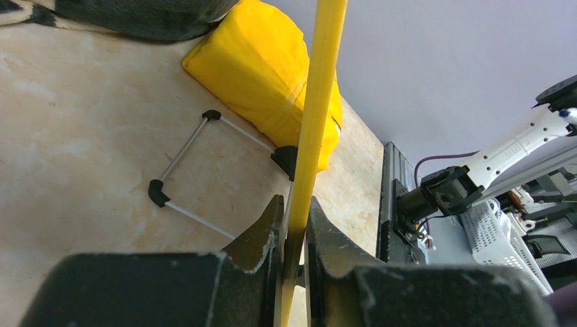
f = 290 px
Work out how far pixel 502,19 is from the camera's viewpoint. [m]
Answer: ~0.687 meters
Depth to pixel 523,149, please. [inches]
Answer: ~21.0 inches
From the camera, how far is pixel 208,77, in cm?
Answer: ~37.5 centimeters
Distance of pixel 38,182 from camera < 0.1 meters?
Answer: no
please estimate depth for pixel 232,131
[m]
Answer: ~0.377 meters
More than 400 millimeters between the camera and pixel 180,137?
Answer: no
